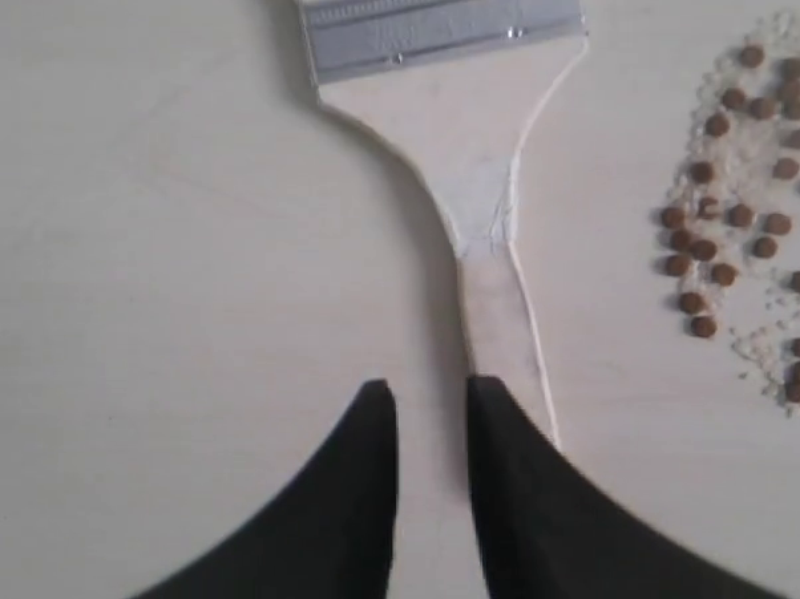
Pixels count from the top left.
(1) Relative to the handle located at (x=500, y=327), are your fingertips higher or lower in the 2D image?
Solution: lower
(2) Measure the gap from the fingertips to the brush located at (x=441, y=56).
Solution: roughly 153mm
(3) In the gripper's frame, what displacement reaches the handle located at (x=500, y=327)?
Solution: right 25mm, down 32mm, forward 102mm
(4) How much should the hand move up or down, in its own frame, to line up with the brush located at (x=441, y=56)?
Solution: up 55mm
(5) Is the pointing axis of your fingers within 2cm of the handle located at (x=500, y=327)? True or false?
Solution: false
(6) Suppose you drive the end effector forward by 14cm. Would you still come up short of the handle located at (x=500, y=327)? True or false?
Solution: false
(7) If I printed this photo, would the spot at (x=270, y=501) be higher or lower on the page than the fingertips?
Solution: lower
